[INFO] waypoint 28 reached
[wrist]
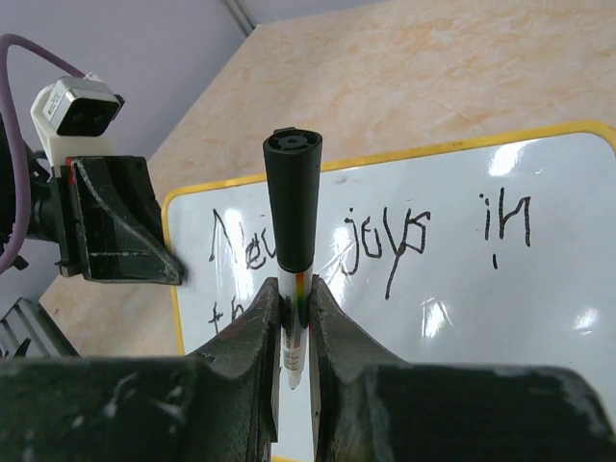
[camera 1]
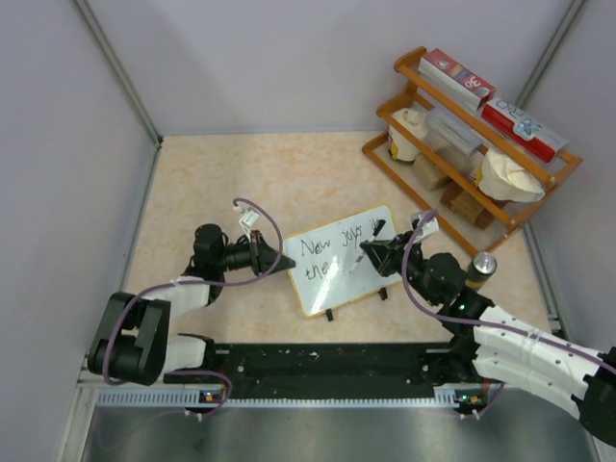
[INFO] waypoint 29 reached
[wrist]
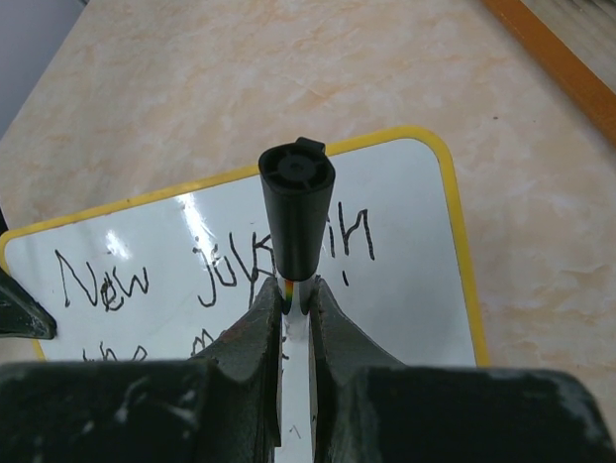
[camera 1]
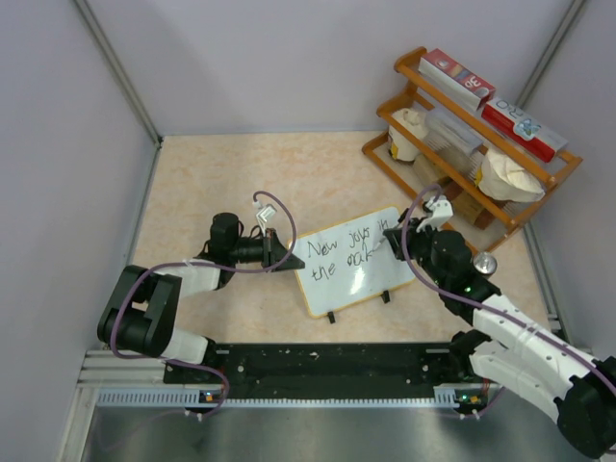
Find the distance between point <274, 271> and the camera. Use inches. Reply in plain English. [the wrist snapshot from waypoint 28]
It's about 10.4 in away.
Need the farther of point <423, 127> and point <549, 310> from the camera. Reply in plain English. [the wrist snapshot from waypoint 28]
Point <423, 127> is further.
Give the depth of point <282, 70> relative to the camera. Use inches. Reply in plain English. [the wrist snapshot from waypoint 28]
Point <282, 70> sits about 26.0 in away.
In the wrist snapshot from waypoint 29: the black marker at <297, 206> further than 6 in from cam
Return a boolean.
False
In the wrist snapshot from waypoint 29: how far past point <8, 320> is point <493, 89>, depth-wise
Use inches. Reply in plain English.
2.7 in behind.
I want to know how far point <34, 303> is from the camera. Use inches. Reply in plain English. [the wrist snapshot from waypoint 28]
About 25.5 in from the camera.
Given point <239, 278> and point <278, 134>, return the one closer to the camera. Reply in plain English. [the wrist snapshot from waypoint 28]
Point <278, 134> sits closer.
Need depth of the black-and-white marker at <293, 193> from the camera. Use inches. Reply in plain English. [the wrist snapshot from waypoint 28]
Depth: 3.4 in.
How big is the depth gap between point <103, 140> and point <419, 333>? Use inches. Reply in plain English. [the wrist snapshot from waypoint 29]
Something like 13.1 in.
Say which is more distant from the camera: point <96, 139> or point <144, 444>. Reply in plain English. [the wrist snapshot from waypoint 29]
Point <96, 139>, by depth.
